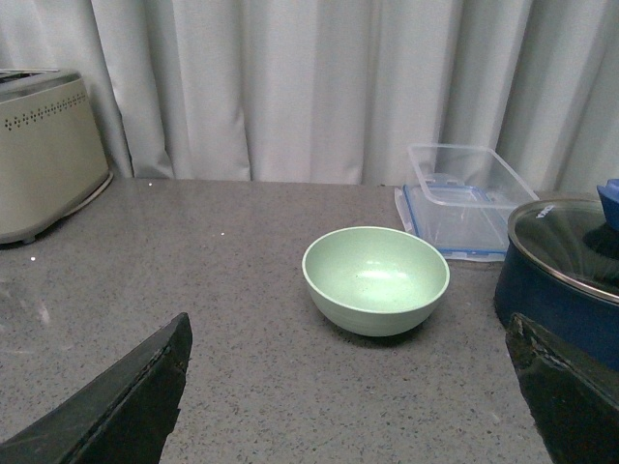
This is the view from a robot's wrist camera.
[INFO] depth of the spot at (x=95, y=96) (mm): 627
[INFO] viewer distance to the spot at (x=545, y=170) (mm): 639
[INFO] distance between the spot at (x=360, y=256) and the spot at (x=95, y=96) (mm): 522
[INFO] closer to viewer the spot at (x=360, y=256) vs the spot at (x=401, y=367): spot at (x=401, y=367)
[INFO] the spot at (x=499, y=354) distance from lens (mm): 342
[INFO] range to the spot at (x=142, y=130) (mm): 636
